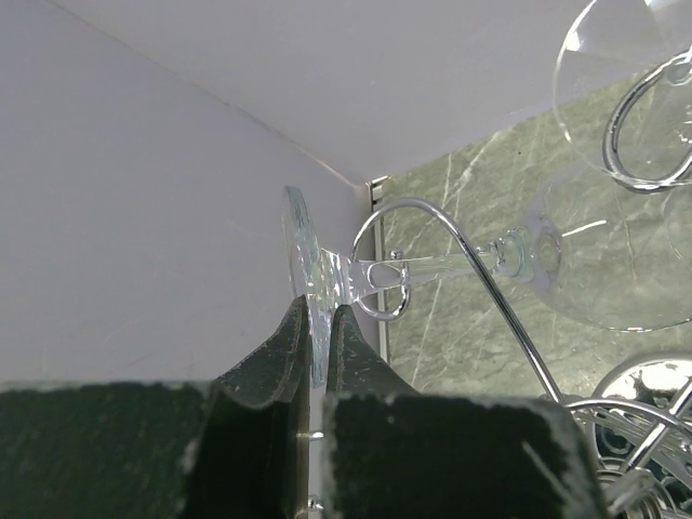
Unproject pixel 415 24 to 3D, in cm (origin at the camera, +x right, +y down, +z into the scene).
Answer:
(6.9, -23.1, 40.8)

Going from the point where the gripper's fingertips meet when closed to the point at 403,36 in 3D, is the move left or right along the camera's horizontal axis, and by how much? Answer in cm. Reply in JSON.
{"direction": "right", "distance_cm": 6.5}

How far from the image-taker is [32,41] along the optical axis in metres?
0.356

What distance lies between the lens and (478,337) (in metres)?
0.483

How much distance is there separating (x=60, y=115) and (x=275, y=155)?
0.251 meters

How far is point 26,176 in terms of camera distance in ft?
1.074

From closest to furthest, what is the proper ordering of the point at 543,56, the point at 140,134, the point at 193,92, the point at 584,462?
the point at 584,462 → the point at 140,134 → the point at 543,56 → the point at 193,92

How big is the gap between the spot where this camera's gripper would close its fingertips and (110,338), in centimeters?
27.4

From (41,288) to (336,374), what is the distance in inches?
12.78

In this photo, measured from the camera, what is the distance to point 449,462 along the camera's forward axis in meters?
0.031

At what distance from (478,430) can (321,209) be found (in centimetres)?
57.8

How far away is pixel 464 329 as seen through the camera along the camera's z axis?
0.497 m

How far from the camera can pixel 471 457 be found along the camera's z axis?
0.031 metres

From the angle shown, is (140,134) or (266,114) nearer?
(140,134)

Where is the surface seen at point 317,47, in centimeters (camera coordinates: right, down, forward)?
(-2.8, -22.2, 43.5)

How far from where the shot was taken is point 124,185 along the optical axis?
387 mm

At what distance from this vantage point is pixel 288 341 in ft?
0.347

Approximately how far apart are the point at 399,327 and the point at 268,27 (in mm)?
377

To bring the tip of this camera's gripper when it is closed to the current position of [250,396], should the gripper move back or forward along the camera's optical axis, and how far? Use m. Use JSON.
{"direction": "back", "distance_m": 0.078}

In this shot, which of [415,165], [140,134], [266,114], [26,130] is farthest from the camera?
[415,165]

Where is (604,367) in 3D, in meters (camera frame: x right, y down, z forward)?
(0.245, 0.099, 0.394)

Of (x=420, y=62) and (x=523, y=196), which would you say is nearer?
(x=420, y=62)

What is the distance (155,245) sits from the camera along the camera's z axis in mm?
395

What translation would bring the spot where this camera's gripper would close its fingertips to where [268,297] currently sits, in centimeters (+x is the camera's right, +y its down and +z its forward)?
(-8.1, 2.3, 33.5)

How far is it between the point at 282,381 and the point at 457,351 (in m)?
0.445

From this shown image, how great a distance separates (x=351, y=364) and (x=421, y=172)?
0.541 m

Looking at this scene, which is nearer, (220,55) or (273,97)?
(220,55)
